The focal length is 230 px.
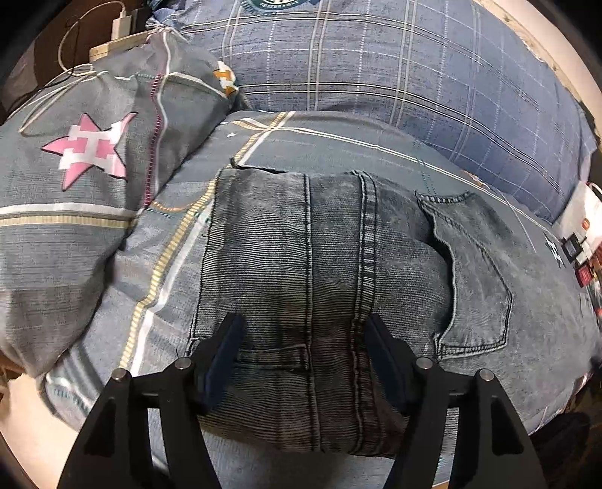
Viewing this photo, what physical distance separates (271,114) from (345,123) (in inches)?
4.76

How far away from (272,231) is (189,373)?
0.09 meters

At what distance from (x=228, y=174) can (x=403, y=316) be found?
0.495 feet

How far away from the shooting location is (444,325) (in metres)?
0.12

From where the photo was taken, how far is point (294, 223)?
13.5 cm

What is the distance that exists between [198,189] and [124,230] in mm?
81

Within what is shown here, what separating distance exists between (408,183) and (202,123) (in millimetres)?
269

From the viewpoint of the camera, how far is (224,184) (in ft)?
0.50

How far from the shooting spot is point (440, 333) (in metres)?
0.12

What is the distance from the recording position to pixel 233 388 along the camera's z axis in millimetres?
91

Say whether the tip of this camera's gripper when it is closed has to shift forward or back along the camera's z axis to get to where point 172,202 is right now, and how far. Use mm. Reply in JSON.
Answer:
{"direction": "forward", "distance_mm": 56}

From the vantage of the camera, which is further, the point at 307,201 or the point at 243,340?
the point at 307,201

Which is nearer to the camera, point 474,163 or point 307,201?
point 307,201

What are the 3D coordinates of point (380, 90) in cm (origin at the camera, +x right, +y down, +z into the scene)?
(14.0, -29.4, 30.6)

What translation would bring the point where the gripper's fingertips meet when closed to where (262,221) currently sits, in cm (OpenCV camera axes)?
(-2.3, -5.7, 0.6)

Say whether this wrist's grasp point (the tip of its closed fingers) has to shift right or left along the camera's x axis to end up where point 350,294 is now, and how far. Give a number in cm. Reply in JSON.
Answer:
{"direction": "right", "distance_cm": 2.7}

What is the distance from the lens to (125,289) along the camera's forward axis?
0.450 ft

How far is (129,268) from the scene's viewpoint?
0.14m

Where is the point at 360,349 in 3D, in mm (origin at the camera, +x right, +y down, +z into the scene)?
(30, 45, 107)

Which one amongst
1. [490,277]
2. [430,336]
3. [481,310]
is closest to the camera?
[430,336]

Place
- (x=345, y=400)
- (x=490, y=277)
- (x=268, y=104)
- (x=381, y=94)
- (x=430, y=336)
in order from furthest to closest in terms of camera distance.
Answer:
(x=268, y=104) > (x=381, y=94) > (x=490, y=277) > (x=430, y=336) > (x=345, y=400)

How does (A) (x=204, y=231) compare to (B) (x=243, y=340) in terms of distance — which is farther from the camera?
(A) (x=204, y=231)

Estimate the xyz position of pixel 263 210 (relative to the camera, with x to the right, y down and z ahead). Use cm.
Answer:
(-2.3, -2.9, 13.9)

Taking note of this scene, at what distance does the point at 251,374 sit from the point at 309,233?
0.272ft

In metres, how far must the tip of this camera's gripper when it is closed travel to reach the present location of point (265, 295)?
0.03

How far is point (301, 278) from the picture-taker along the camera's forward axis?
0.405 ft

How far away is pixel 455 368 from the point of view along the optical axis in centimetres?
10.8
